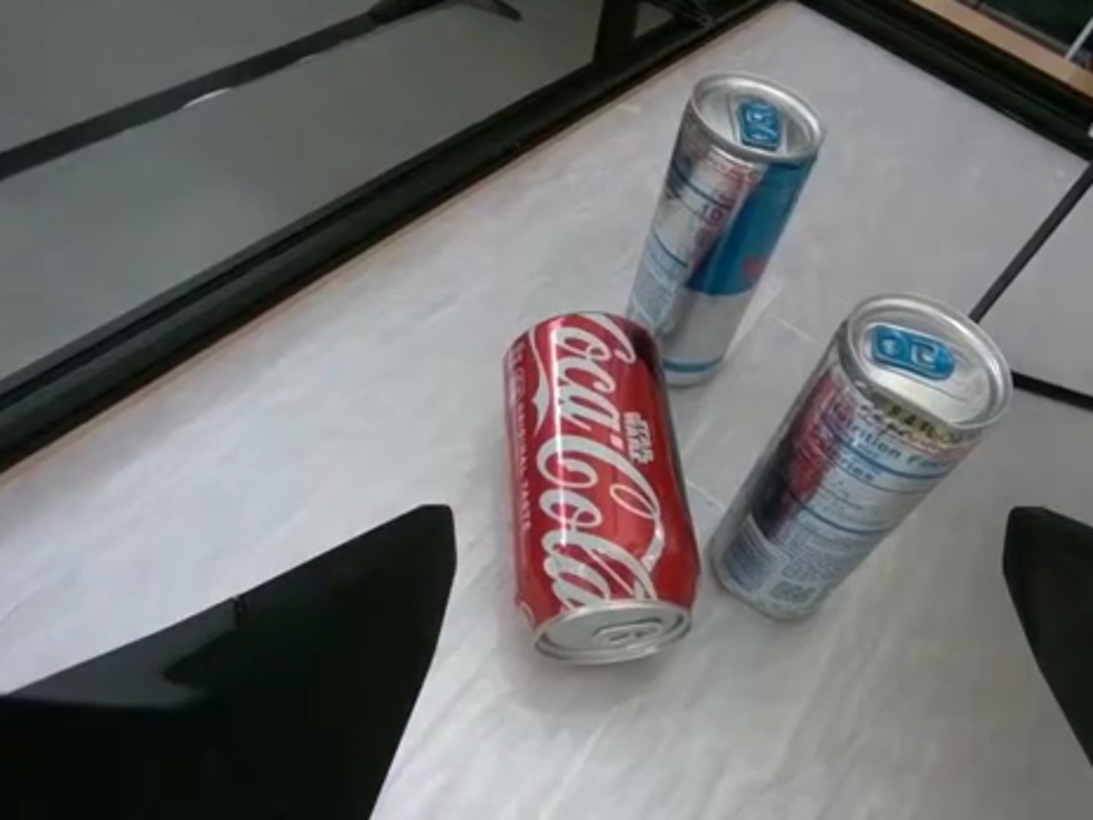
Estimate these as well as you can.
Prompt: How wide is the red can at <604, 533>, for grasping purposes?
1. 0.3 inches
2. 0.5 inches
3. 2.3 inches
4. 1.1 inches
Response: 3. 2.3 inches

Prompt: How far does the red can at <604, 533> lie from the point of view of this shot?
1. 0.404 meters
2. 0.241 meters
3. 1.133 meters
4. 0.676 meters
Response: 2. 0.241 meters

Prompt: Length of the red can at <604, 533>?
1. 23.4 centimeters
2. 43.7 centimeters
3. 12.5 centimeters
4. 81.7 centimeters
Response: 3. 12.5 centimeters

